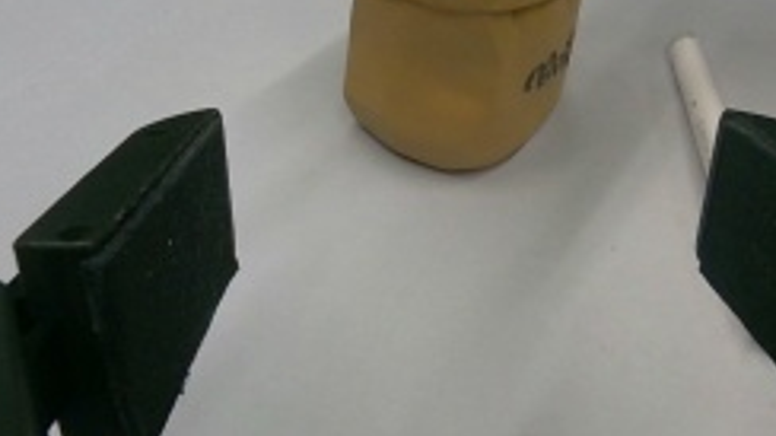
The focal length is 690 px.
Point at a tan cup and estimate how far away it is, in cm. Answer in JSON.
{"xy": [459, 33], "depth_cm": 20.0}
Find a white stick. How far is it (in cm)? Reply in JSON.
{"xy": [698, 93], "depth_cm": 25.6}
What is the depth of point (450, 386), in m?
0.179
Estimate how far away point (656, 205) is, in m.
0.227
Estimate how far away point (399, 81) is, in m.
0.216
